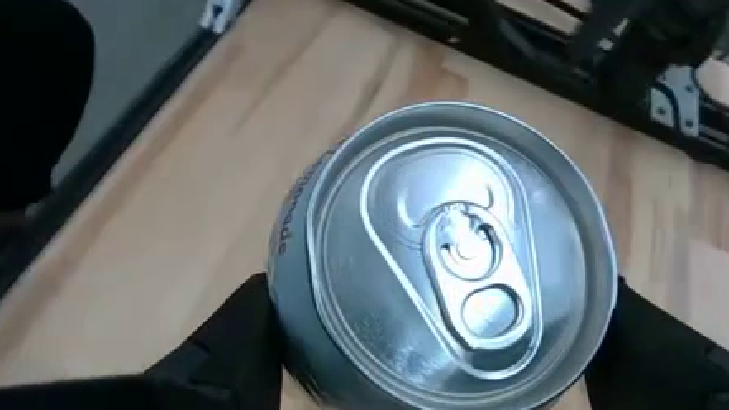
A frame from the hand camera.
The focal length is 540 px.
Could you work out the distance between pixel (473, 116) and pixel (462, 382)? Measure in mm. ~46 millimetres
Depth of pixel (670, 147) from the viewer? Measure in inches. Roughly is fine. 21 inches, roughly.
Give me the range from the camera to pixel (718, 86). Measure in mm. About 590 millimetres.
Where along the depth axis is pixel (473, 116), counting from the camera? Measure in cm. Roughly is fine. About 10 centimetres from the camera.
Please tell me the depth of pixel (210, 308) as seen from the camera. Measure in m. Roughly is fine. 0.35 metres or so.
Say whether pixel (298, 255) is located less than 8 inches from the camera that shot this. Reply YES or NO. YES
